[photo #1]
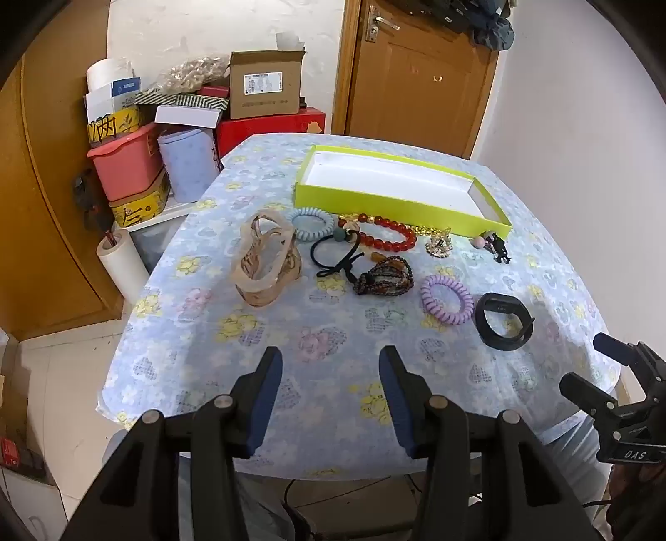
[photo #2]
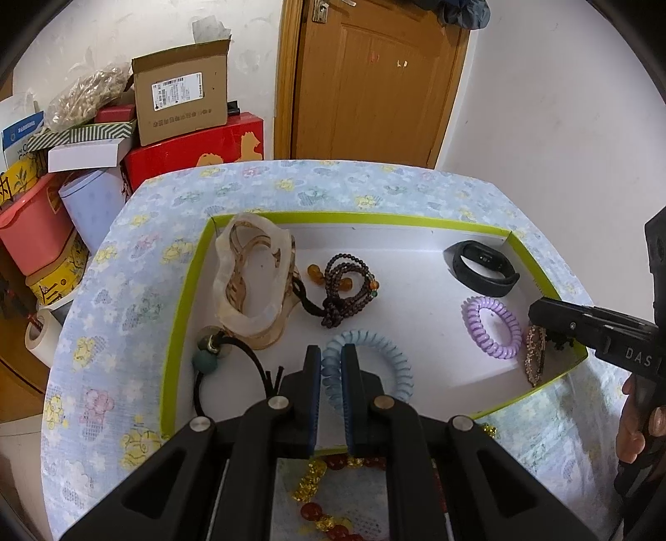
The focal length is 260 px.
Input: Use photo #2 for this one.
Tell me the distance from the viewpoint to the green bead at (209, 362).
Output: About 0.123 meters.
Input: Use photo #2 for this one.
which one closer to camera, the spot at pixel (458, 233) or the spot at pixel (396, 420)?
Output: The spot at pixel (396, 420).
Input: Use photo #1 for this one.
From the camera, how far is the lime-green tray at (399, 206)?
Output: About 0.270 meters.
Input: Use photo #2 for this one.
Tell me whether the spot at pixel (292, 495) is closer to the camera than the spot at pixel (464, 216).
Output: Yes.
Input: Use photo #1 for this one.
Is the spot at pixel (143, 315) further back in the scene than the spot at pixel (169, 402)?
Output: Yes.
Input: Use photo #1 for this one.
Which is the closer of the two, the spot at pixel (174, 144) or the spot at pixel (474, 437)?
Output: The spot at pixel (474, 437).
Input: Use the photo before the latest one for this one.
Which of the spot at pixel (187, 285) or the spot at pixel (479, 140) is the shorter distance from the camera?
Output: The spot at pixel (187, 285).
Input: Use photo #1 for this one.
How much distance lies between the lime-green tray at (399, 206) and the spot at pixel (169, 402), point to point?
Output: About 0.285 meters.
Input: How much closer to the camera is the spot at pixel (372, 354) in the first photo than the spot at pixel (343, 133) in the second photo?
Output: 0.689 meters.
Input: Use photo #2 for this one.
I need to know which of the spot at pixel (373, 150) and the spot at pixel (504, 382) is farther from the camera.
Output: The spot at pixel (373, 150).
